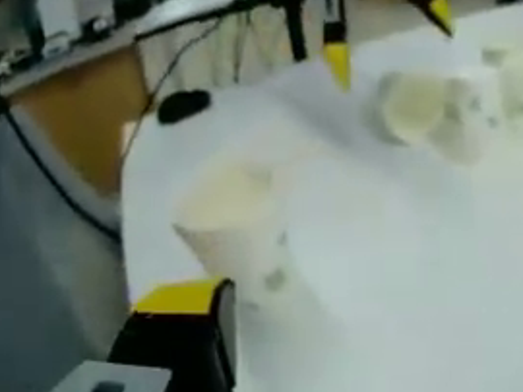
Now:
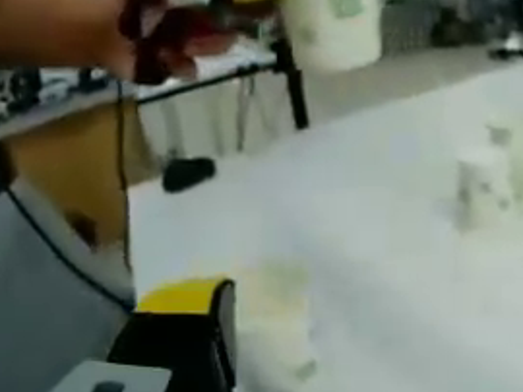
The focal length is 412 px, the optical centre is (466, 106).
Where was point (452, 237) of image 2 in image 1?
[446, 161]
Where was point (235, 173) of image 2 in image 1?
[230, 103]
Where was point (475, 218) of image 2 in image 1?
[470, 141]
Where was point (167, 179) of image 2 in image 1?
[163, 112]
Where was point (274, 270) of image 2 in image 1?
[255, 178]
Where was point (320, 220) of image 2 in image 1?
[313, 145]
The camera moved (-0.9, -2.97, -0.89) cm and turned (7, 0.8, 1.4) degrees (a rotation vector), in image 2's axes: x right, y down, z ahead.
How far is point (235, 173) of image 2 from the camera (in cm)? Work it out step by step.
Same point in image 1: (230, 103)
Lens distortion: too large to triangulate
Estimated depth ~ 56.4 cm
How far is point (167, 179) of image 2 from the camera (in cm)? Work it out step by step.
Same point in image 1: (163, 112)
Lens distortion: too large to triangulate
Estimated depth ~ 50.2 cm
